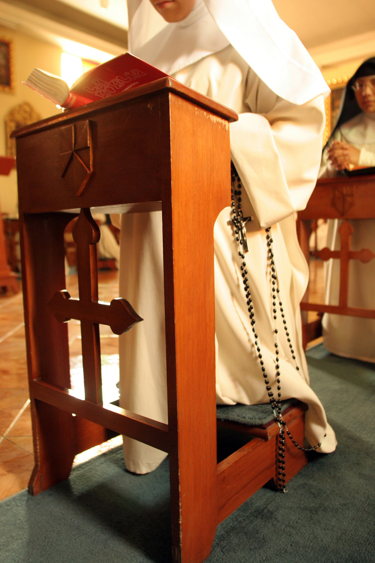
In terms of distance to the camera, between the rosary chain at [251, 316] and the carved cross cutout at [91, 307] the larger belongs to the rosary chain.
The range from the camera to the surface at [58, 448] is 1.35 meters.
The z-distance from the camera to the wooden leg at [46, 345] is 1.33 meters.
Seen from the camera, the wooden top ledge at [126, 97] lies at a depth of 1.00 meters.
